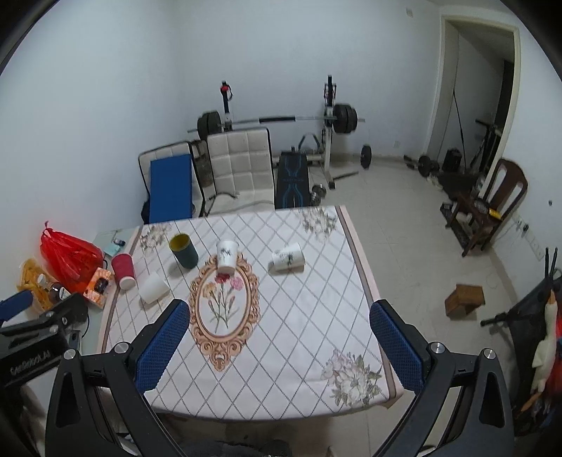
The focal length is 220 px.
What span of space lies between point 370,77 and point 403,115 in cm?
68.9

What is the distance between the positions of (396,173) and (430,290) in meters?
1.702

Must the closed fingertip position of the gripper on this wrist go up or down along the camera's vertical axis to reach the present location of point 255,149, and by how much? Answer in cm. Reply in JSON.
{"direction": "up", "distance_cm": 59.5}

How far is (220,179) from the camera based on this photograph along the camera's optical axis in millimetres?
1391

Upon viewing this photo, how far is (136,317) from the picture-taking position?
546 millimetres

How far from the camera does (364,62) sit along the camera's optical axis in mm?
1591

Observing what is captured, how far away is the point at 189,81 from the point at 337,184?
1.940 meters

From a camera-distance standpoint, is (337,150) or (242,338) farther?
(337,150)

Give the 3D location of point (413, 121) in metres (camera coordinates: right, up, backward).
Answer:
(1.741, 1.522, -2.116)

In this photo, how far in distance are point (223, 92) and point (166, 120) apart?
0.589 metres

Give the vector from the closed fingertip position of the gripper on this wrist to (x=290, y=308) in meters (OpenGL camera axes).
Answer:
(0.027, -0.155, -0.444)

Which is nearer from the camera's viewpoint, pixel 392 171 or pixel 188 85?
pixel 188 85

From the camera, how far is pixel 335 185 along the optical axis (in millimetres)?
2232

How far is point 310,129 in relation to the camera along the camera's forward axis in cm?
221.5

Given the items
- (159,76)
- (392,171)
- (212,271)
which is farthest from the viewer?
(392,171)

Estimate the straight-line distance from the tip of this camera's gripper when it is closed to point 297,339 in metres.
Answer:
0.445

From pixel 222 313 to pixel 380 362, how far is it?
449mm

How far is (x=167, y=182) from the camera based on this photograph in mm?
1202

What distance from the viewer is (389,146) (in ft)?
7.963

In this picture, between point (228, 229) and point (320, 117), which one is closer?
point (228, 229)

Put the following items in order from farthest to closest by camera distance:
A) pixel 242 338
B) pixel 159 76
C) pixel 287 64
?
pixel 287 64, pixel 159 76, pixel 242 338

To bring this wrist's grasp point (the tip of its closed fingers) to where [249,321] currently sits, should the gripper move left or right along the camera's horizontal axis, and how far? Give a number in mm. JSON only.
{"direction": "left", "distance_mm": 84}

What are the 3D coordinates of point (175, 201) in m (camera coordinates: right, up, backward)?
(-0.641, 0.224, -1.211)

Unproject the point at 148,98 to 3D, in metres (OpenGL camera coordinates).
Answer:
(-0.992, 1.053, -1.143)

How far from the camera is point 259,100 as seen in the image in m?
1.923

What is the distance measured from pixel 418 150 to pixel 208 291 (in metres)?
3.199

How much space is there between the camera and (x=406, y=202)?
79.69 inches
